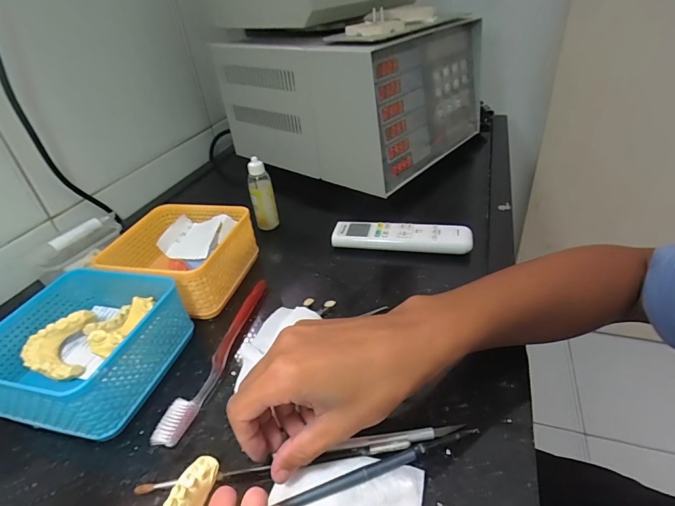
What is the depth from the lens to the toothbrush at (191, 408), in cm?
35.8
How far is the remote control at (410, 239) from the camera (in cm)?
51.3
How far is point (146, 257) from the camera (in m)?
0.414
